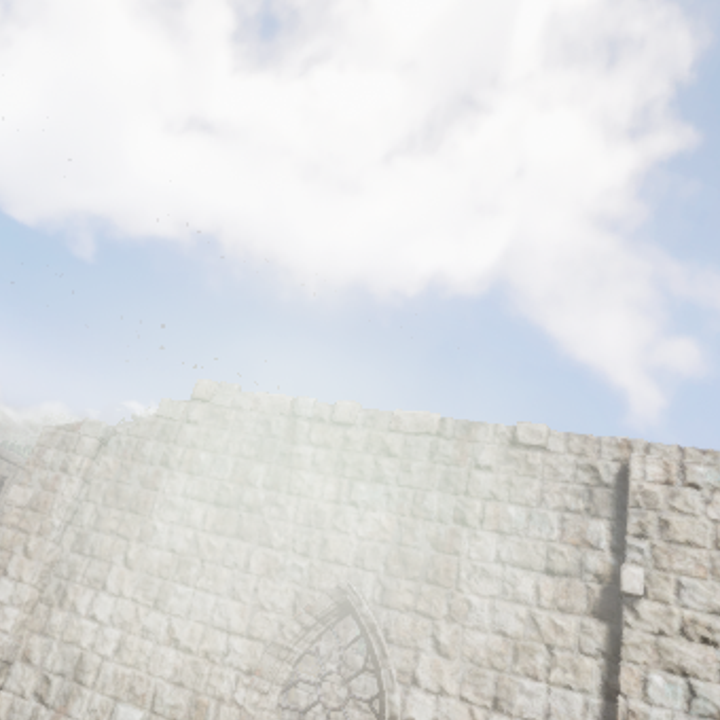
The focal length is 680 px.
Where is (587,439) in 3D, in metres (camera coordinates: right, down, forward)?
(3.12, 1.12, 9.80)

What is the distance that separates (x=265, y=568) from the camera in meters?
10.0

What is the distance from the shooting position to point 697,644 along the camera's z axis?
26.2 ft

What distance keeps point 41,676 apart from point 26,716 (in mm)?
530

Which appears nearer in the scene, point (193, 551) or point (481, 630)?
point (481, 630)

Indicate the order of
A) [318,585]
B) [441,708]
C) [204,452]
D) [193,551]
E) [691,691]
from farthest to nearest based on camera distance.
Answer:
1. [204,452]
2. [193,551]
3. [318,585]
4. [441,708]
5. [691,691]

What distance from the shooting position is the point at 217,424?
453 inches

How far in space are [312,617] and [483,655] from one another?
2.34 meters

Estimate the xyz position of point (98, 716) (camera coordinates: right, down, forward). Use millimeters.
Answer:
(-3716, 5036, 9545)

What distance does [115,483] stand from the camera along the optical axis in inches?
447

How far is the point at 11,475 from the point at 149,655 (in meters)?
18.5

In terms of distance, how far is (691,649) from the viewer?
7978 mm

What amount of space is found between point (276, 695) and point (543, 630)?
3681 mm

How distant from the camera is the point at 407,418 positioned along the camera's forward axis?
34.6ft

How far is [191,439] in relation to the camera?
11.5 m

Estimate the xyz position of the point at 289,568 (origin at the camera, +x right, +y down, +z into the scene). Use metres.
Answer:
(-1.07, 3.04, 9.93)

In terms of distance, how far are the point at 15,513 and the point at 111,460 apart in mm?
1755

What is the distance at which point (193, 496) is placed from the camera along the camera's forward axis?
10.9m

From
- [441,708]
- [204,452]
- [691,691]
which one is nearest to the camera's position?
[691,691]

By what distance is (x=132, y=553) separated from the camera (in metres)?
10.7

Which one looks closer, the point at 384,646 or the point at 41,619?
the point at 384,646

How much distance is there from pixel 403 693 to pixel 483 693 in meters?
0.98

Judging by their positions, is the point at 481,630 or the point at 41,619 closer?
the point at 481,630
